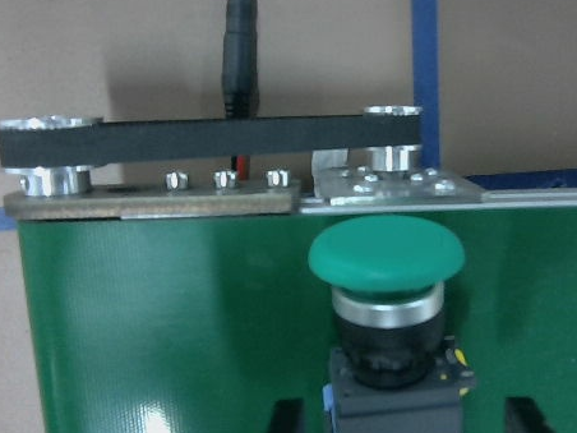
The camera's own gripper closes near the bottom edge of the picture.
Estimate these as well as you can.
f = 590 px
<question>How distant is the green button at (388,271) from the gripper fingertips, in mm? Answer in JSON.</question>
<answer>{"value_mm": 46}</answer>
